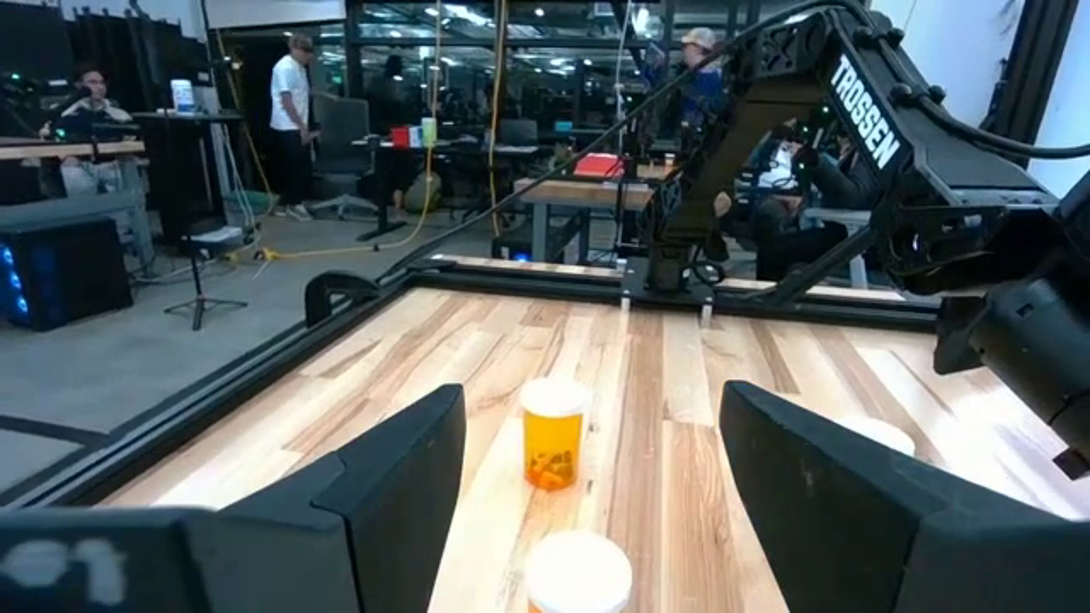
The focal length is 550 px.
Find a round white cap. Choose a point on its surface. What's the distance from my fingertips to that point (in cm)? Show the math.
Where the fingertips would meet: at (600, 409), depth ≈ 11.0 cm
Round white cap: at (554, 397), depth ≈ 37.7 cm
Forward = object depth - fingertip depth = 37.7 - 11.0 = 26.7 cm
Right of the fingertips ≈ -0.7 cm
Down from the fingertips ≈ 3.9 cm
Straight-line distance = sqrt(forward^2 + right^2 + down^2) = sqrt(26.7^2 + (-0.7)^2 + 3.9^2) = 27.0 cm
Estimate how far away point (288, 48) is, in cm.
387.3
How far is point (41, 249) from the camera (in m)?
2.60
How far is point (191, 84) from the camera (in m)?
3.28
